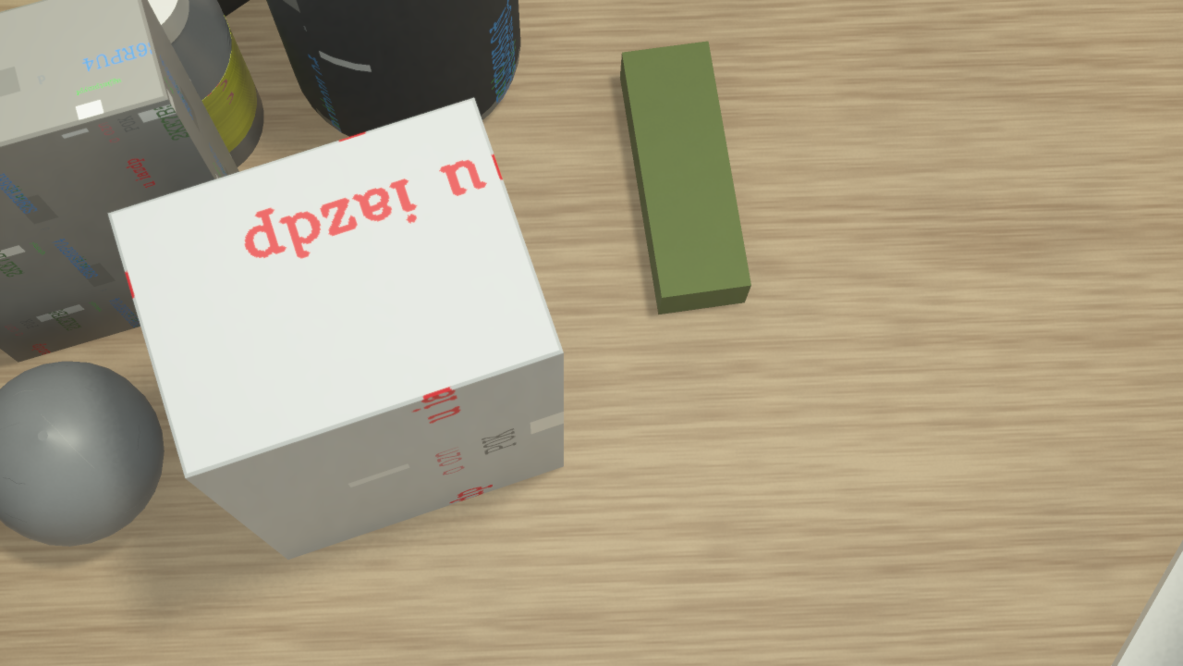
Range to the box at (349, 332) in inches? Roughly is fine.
Roughly 16 inches.
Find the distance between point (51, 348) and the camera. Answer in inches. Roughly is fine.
I'd estimate 22 inches.
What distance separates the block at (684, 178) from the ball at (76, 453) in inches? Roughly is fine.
It comes to 8 inches.
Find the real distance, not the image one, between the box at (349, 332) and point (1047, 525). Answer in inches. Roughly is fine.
It's about 10 inches.
